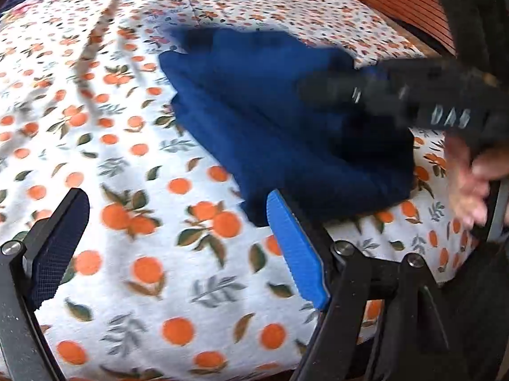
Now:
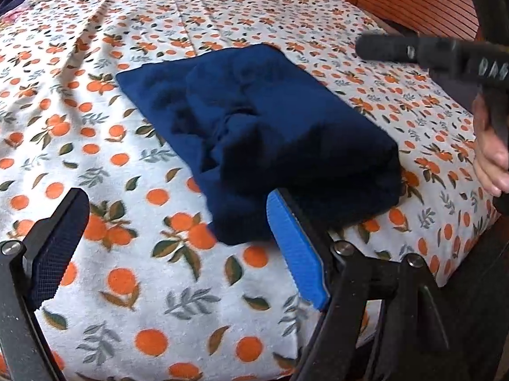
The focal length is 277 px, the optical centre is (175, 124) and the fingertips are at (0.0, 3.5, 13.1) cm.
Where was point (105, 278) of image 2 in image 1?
[130, 267]
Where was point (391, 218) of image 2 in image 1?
[403, 210]
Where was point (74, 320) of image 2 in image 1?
[99, 311]
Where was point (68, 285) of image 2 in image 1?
[92, 275]
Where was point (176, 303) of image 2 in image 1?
[202, 291]
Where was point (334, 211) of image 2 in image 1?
[349, 203]
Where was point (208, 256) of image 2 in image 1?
[233, 244]
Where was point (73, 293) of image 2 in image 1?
[97, 283]
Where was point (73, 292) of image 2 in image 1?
[97, 282]
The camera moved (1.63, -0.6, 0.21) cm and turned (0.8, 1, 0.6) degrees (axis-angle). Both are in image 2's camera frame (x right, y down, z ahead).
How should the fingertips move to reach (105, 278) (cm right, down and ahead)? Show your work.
Match in image 1: (130, 267)
Lens distortion: too large to triangulate
Depth: about 16.8 cm
Right of the camera: about -5.0 cm
Down from the camera: about 10.8 cm
Offset = (right, down, depth) - fingertips = (-5.0, 10.8, 16.8) - (0.0, 3.5, 13.1) = (-5.0, 7.3, 3.7) cm
Between the fingers? no
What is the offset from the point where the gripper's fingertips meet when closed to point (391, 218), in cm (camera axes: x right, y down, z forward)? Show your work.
Match in image 1: (403, 210)
Lens distortion: too large to triangulate
Depth: about 21.0 cm
Right of the camera: about 22.5 cm
Down from the camera: about 9.8 cm
Offset = (right, down, depth) - fingertips = (22.5, 9.8, 21.0) - (0.0, 3.5, 13.1) = (22.5, 6.3, 7.9) cm
Between the fingers? no
